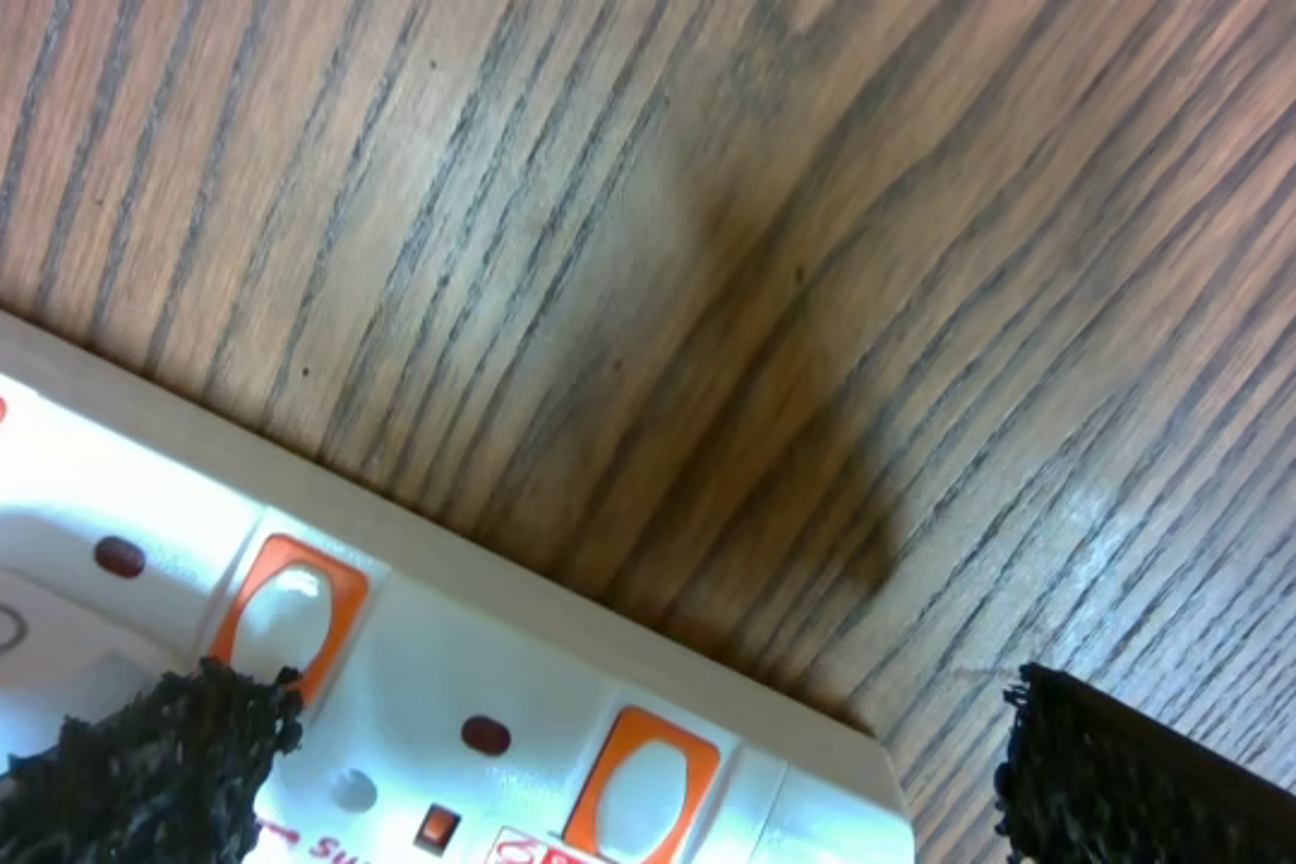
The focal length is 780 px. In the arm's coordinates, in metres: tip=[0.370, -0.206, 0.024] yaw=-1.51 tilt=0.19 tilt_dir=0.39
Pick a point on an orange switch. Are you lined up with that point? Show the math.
Orange switch: at (656, 766)
Going straight down, the gripper lands at: (655, 625)
Gap right in the picture ≈ 0.001 m
Gap up in the picture ≈ -0.014 m
Picture right, in the arm's axes = (cos(yaw), sin(yaw)) = (cos(-1.51), sin(-1.51)) = (0.061, -0.998)
Picture up, in the arm's axes = (-sin(yaw), cos(yaw)) = (0.998, 0.061)
Move = gap right × picture right + gap up × picture up = 0.001 × (0.061, -0.998) + (-0.014) × (0.998, 0.061) = (-0.014, -0.002) m
New position = tip + move = (0.370, -0.206) + (-0.014, -0.002) = (0.356, -0.208) m
Distance to move = √((-0.014)² + (-0.002)²) = 0.014 m
Lined up (within 0.02 m)? 0.014 < 0.02, so yes
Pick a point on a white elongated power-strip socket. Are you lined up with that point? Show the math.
White elongated power-strip socket: at (526, 735)
Going straight down, the gripper lands at: (655, 625)
Gap right in the picture ≈ -0.017 m
Gap up in the picture ≈ -0.009 m
Picture right, in the arm's axes = (cos(yaw), sin(yaw)) = (cos(-1.51), sin(-1.51)) = (0.061, -0.998)
Picture up, in the arm's axes = (-sin(yaw), cos(yaw)) = (0.998, 0.061)
Move = gap right × picture right + gap up × picture up = -0.017 × (0.061, -0.998) + (-0.009) × (0.998, 0.061) = (-0.010, 0.016) m
New position = tip + move = (0.370, -0.206) + (-0.010, 0.016) = (0.360, -0.190) m
Distance to move = √((-0.010)² + 0.016²) = 0.019 m
Lined up (within 0.02 m)? 0.019 < 0.02, so yes
